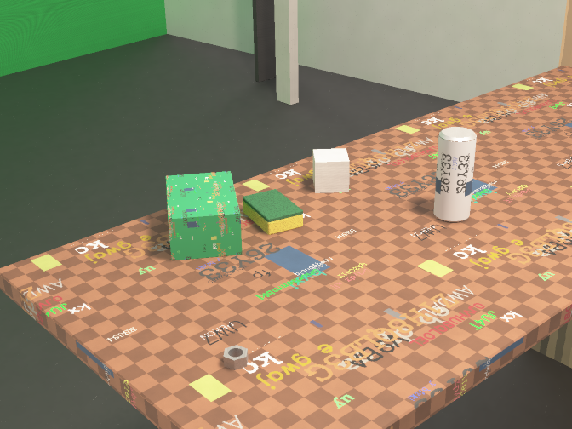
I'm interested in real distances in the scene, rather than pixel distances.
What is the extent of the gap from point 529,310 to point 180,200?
487mm

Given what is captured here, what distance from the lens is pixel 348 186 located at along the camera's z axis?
1337 mm

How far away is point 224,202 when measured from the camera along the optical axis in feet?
3.821

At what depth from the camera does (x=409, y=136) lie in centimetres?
156.0

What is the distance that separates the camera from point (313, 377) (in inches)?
35.89

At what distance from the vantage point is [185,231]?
1.134 m

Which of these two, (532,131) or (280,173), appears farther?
(532,131)

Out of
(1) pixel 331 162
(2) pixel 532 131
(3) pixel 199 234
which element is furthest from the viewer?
(2) pixel 532 131

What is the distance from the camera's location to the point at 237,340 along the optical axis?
97.8 cm

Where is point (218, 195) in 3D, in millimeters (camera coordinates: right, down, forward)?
(-96, -27, 1185)

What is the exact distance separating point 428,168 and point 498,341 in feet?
1.666

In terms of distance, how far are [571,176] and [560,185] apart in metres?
0.043

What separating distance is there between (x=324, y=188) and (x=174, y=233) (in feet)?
0.995

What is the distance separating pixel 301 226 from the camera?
1.236 m

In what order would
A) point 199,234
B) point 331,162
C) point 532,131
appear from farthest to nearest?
point 532,131, point 331,162, point 199,234

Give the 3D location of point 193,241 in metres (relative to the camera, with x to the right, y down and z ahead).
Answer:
(-0.126, 0.036, 1.141)

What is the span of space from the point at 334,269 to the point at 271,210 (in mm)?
156

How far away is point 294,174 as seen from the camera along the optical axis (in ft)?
4.622

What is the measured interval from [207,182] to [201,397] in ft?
1.370

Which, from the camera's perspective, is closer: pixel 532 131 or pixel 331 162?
pixel 331 162

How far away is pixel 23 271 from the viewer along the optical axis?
1.131 meters

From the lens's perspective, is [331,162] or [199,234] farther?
[331,162]

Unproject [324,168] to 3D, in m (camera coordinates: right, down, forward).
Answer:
(0.061, -0.072, 1.322)
